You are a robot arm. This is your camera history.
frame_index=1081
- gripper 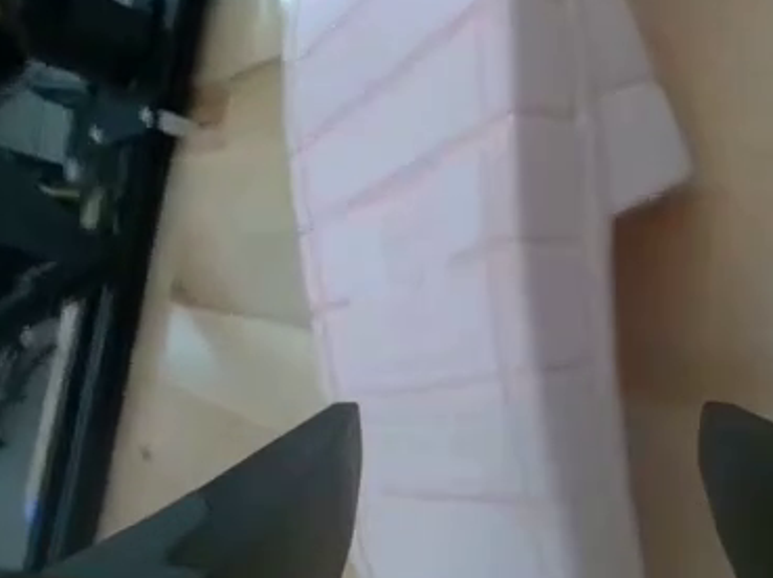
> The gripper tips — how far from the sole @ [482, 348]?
Straight-line range from the fingertips to the sole @ [482, 348]: 3.7 cm.
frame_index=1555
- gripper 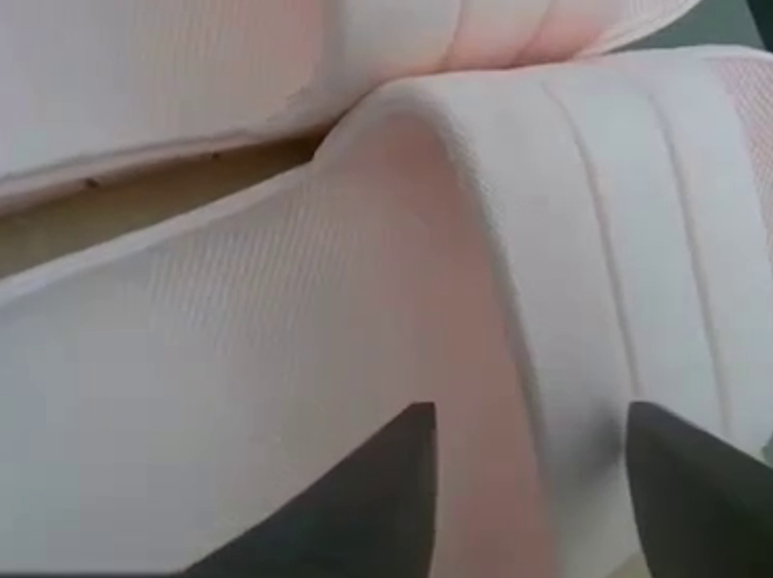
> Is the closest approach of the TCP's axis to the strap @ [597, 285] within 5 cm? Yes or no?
yes
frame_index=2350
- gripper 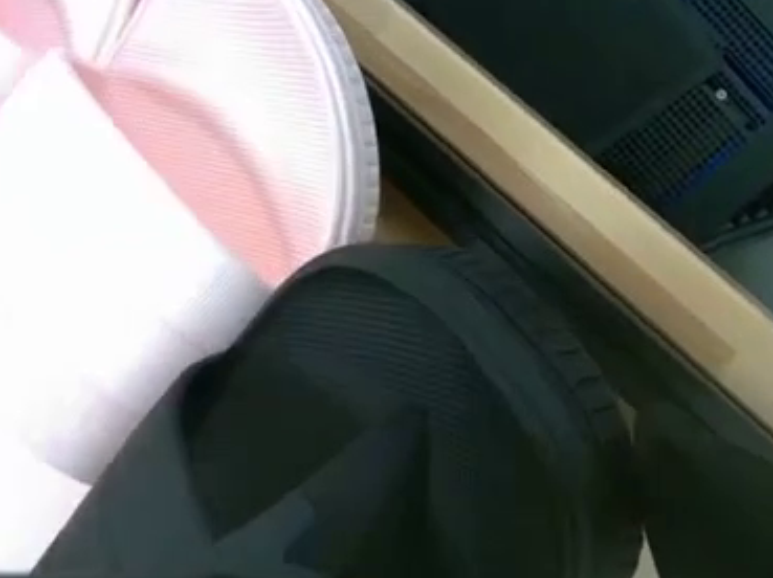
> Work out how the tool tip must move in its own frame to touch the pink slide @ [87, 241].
The arm brings its fingertips to the pink slide @ [87, 241] by translating the gripper 10.3 cm to the left, 1.4 cm up and 6.1 cm forward.
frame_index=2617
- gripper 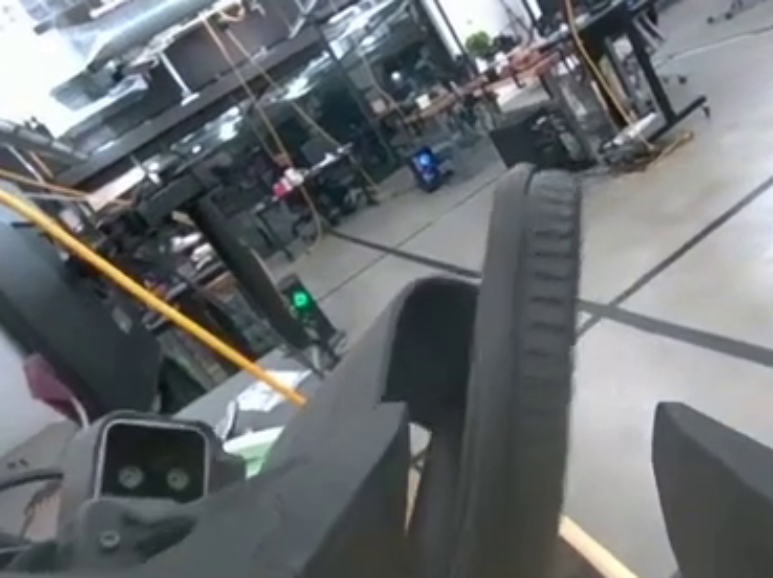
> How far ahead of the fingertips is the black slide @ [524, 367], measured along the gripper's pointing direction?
The along-axis distance from the fingertips to the black slide @ [524, 367] works out to 1.8 cm.
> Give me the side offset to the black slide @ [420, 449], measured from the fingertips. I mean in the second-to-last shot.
To line the gripper up with the black slide @ [420, 449], it needs to move 1.8 cm to the left.
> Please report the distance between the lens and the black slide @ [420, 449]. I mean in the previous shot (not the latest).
By my estimate, the black slide @ [420, 449] is 9.0 cm from the camera.
